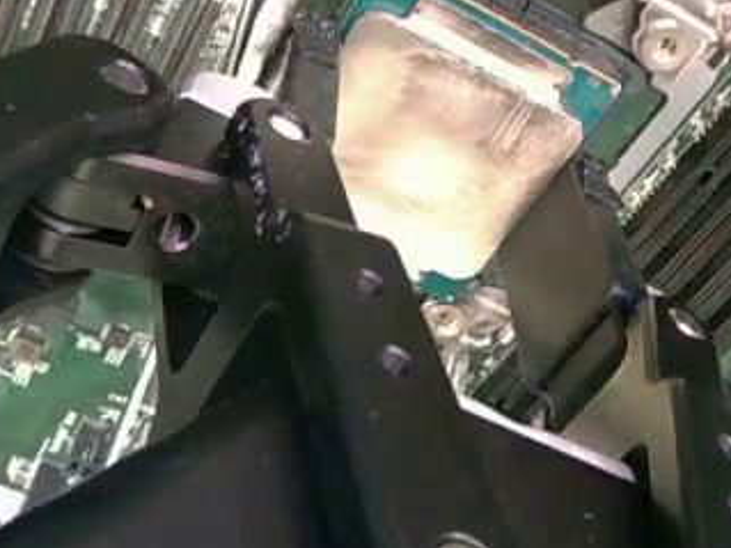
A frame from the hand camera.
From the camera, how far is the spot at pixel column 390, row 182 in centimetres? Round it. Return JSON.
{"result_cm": 15}
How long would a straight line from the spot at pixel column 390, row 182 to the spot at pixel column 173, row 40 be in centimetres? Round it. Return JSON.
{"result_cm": 4}
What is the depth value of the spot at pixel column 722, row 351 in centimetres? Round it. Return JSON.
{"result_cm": 20}
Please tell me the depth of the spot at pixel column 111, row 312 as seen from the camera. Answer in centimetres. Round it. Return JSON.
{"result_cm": 20}
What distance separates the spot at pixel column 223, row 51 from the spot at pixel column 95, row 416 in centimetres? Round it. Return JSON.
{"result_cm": 10}
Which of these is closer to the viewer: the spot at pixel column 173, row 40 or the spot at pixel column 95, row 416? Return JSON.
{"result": "spot at pixel column 173, row 40"}
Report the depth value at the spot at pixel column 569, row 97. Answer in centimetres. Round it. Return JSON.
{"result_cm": 15}
